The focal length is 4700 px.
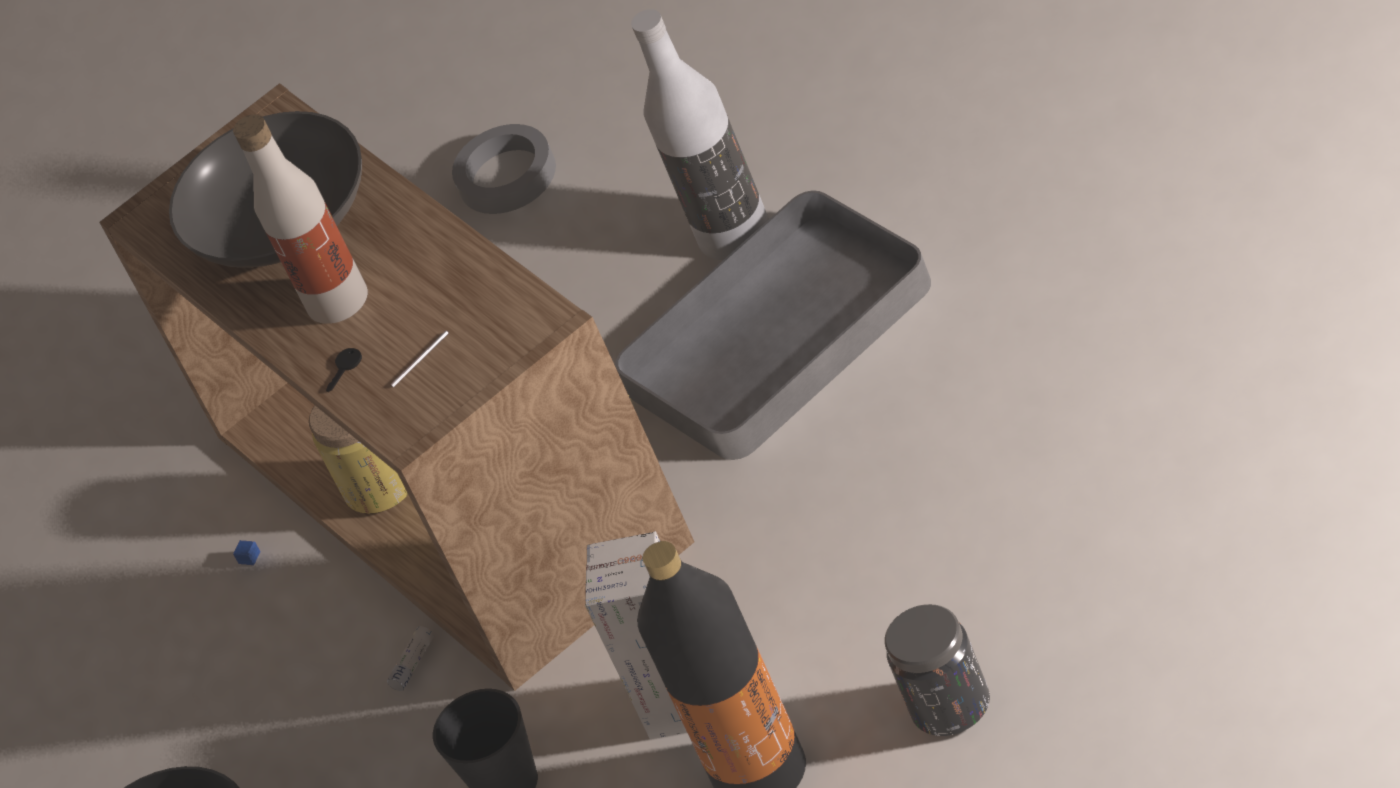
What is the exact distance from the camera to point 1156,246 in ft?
14.902

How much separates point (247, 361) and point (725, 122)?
0.540m

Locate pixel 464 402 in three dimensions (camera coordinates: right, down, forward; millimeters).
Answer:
(-211, 8, 4210)

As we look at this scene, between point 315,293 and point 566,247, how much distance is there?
53.1 cm

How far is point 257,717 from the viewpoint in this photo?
4.474 metres

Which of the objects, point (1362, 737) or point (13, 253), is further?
point (13, 253)

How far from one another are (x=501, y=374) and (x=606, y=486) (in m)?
0.189

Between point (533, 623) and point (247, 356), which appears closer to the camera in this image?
point (533, 623)

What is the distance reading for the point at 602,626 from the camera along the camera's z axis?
4.194m

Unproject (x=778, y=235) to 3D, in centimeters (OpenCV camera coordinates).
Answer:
(7.8, -15.8, 468.2)

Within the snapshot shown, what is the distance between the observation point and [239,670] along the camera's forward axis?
452.2cm

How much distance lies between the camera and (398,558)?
4.538m

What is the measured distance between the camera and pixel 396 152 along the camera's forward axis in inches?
195.11

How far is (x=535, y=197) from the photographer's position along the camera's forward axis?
4.844 meters

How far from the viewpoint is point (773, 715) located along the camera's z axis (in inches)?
163.90

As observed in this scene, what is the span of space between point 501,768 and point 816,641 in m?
0.318
